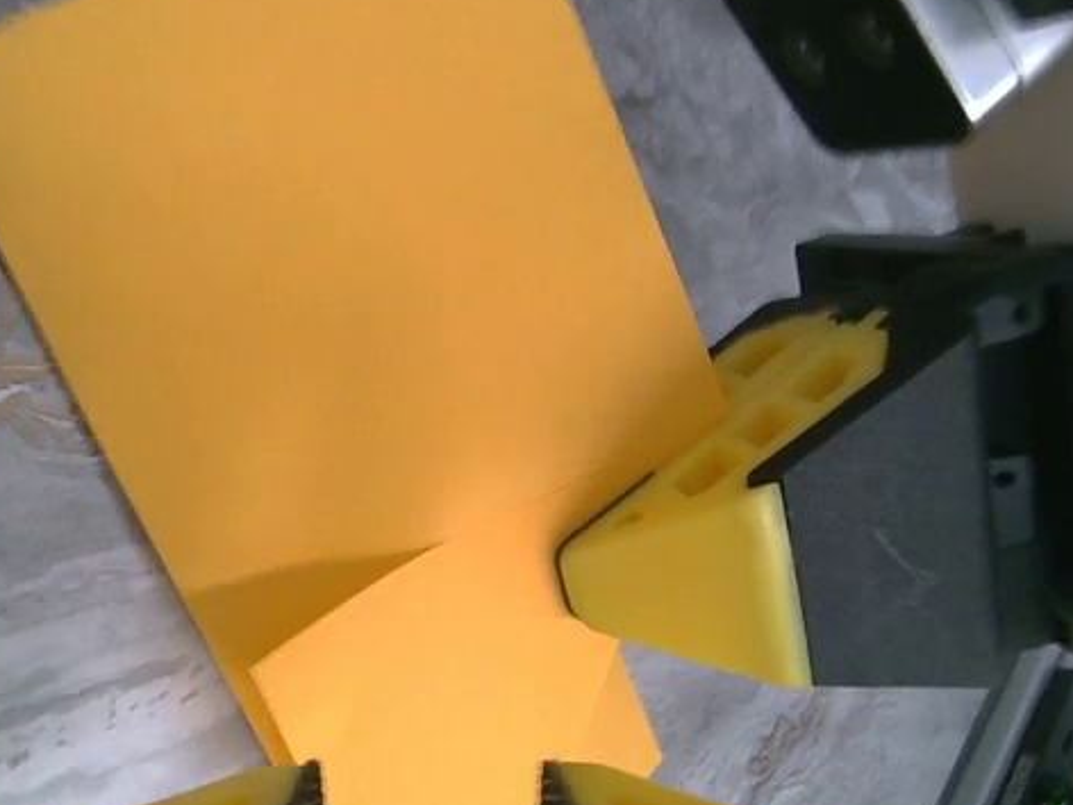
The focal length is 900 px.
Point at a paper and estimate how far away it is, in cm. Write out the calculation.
Position in the image: (308, 189)
Edges: (164, 560), (684, 299)
Span in pixels = sqrt((684 - 164)^2 + (560 - 299)^2) = 582 px
Actual span: about 9.4 cm
Depth = focal length * actual span / span in pixels = 900 * 9.4 / 582 = 14.5 cm
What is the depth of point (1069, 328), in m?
0.130
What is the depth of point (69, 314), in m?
0.136
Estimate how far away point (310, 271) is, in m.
0.135
